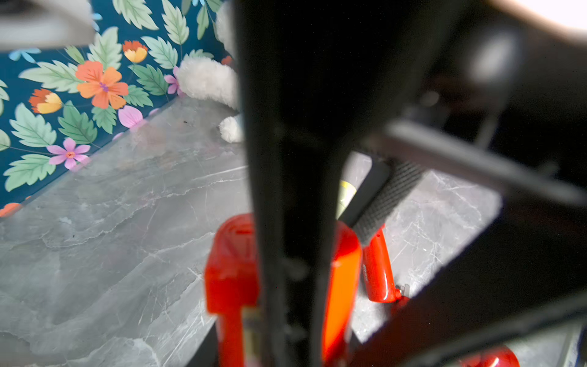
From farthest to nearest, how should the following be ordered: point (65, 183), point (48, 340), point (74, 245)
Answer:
1. point (65, 183)
2. point (74, 245)
3. point (48, 340)

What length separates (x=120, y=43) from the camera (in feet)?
1.142

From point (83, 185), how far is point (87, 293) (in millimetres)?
178

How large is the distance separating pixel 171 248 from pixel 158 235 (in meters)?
0.030

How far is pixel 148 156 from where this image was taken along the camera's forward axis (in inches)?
15.25

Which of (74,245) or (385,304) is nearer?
(385,304)

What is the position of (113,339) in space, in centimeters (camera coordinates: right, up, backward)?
(-22.4, -19.0, -26.9)

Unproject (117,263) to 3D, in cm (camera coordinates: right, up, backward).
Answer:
(-25.0, -11.1, -30.8)

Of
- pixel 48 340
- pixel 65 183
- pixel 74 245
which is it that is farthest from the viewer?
pixel 65 183

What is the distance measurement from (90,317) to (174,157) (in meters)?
0.249

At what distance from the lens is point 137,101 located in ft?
1.364

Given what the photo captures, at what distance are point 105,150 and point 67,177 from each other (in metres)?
0.074

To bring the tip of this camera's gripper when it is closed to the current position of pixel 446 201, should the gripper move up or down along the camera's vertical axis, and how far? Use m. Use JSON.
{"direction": "up", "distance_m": 0.024}

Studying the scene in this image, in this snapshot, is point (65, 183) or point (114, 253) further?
point (65, 183)

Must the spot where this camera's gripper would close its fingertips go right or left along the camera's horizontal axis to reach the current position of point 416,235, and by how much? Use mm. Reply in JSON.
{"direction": "right", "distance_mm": 206}

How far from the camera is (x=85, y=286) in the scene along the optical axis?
29.6 cm

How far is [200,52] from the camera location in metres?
0.453

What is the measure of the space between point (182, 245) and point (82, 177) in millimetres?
236

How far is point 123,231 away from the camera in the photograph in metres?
0.329

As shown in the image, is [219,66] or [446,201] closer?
[446,201]

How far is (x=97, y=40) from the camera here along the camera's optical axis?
32.6 cm

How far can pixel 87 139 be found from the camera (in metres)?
0.390

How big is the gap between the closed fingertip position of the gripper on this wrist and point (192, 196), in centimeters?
30.3

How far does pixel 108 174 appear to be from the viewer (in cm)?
37.3

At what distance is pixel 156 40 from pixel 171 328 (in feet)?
1.492

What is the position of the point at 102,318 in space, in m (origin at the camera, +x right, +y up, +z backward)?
(-0.248, -0.171, -0.279)

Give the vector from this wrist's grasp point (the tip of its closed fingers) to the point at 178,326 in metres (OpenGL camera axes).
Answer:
(-0.141, -0.127, -0.179)
